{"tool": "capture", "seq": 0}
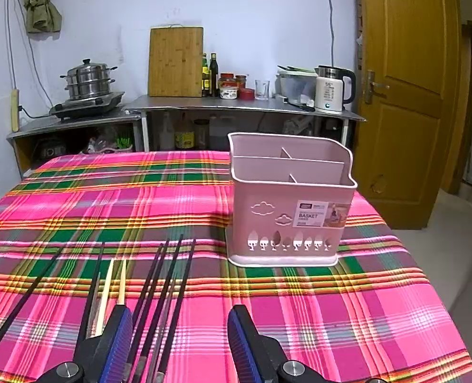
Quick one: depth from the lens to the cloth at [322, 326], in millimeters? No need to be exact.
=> roughly 272 mm
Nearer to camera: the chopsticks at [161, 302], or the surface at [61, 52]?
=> the chopsticks at [161, 302]
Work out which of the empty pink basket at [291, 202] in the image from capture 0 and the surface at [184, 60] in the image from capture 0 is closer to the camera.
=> the empty pink basket at [291, 202] in the image from capture 0
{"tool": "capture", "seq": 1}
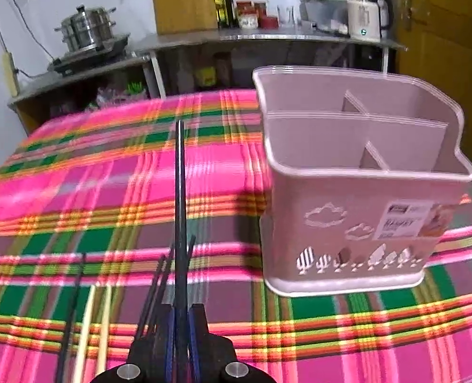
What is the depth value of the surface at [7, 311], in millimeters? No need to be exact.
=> roughly 200 mm
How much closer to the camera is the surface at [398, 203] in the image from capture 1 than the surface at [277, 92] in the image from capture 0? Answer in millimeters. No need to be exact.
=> 1600 mm
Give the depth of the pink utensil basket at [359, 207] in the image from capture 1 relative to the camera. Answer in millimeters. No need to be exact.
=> roughly 163 mm
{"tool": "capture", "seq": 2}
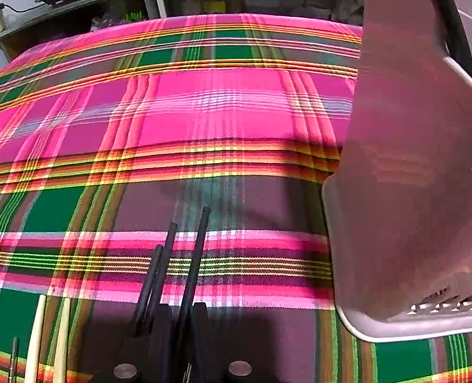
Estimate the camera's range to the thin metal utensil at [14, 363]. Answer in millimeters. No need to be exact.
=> roughly 95 mm
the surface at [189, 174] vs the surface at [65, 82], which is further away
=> the surface at [65, 82]
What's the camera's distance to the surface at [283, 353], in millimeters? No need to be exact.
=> roughly 108 mm
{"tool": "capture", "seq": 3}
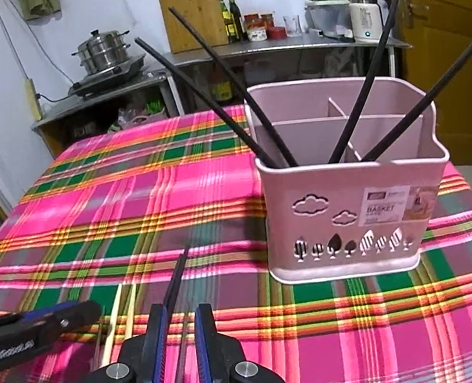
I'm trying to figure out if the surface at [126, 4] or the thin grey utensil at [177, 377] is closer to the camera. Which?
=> the thin grey utensil at [177, 377]
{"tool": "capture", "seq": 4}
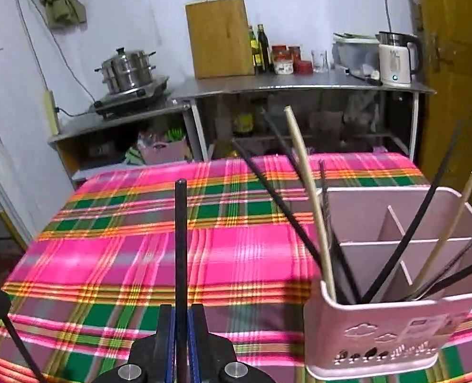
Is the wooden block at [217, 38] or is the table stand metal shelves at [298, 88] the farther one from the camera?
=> the wooden block
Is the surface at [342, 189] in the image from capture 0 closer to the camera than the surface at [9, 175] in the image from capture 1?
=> yes
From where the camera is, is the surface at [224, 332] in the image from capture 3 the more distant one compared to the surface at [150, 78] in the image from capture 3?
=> no
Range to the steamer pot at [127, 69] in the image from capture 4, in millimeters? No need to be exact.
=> roughly 1243 mm
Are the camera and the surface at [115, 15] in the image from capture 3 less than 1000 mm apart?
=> no
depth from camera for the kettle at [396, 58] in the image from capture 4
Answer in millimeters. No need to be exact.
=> roughly 1013 mm
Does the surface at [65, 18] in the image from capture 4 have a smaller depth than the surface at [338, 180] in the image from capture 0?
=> no
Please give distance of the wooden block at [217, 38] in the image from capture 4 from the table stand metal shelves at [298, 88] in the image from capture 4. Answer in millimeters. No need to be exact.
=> roughly 575 mm
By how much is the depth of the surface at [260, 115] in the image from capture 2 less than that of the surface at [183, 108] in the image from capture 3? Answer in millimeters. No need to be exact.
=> 1078 mm
